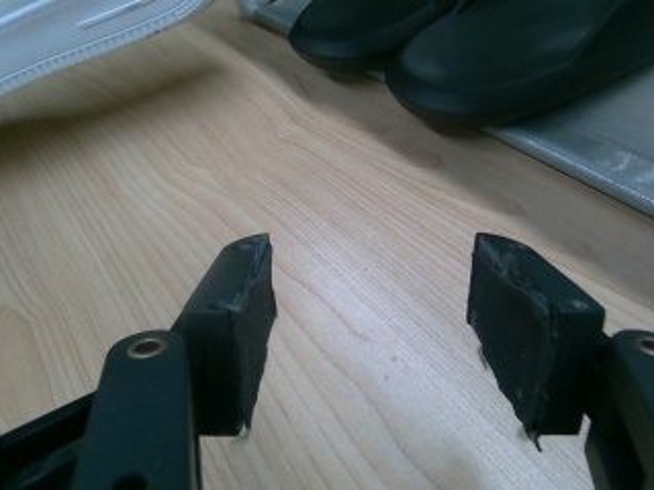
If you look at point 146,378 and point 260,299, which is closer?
point 146,378

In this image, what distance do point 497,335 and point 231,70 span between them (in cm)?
30.7

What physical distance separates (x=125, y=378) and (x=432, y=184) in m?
0.189

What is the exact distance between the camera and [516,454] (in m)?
0.147

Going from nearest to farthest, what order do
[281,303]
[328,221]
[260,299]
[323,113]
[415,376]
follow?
[260,299], [415,376], [281,303], [328,221], [323,113]

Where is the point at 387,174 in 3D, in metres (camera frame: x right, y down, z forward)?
(0.032, -0.038, 0.236)

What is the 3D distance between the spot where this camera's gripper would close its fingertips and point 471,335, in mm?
83

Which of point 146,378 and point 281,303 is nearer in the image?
point 146,378

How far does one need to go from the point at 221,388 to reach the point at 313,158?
0.197 meters

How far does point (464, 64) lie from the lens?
218mm

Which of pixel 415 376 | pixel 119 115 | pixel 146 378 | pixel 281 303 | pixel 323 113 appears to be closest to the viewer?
pixel 146 378

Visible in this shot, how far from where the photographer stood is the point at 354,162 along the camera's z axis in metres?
0.247

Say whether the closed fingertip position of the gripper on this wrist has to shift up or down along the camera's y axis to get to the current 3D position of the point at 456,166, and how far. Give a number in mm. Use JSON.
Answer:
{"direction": "up", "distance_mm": 47}

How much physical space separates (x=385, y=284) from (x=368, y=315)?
1.6 cm

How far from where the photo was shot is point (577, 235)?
0.191 meters

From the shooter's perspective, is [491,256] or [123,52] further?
[123,52]

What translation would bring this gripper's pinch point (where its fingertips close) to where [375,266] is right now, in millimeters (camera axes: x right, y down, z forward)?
(11, 3, 91)

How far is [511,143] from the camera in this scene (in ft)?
0.743

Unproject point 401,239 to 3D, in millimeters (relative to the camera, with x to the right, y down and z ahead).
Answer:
(35, -2, 209)

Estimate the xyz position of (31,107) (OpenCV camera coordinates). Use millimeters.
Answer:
(-241, -113, 366)

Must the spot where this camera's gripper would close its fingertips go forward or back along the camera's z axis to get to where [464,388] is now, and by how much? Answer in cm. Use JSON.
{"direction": "forward", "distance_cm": 5.1}

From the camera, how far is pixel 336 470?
15.6 centimetres

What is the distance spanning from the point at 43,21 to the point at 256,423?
0.792 feet

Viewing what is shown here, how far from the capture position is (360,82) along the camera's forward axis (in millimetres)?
292

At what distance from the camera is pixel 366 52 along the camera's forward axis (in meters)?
0.254

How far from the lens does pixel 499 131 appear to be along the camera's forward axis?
22.8cm

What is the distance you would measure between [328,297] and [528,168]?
0.392 feet
